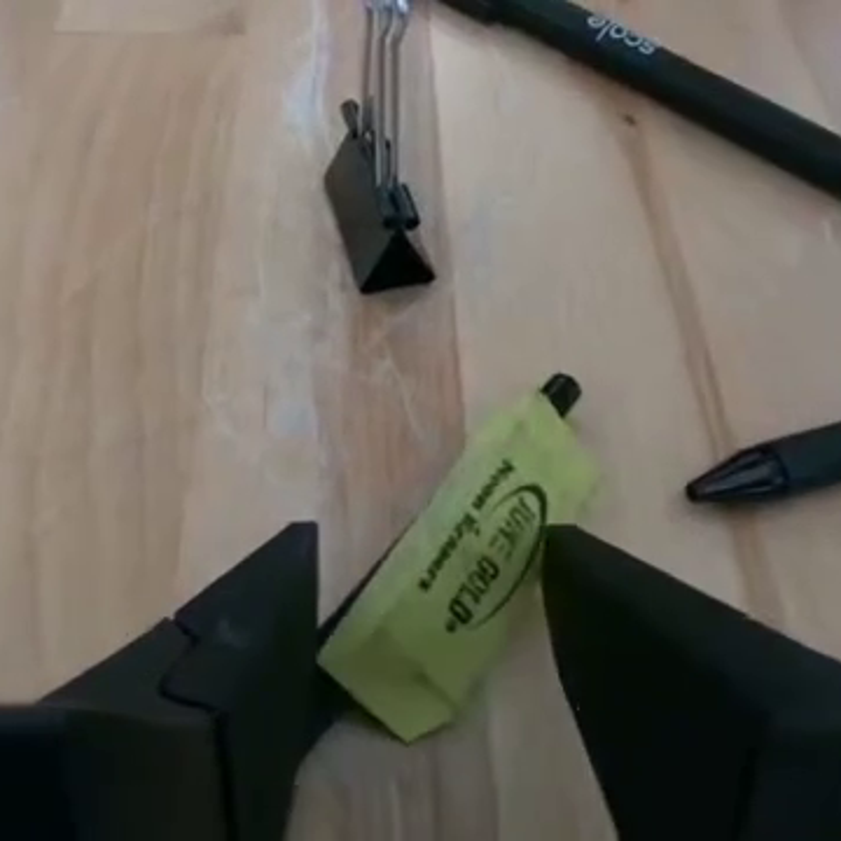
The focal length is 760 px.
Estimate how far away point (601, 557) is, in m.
0.091
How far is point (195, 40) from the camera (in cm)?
18.1
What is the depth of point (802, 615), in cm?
11.5
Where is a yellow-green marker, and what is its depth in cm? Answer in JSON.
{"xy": [463, 573], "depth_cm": 10.4}
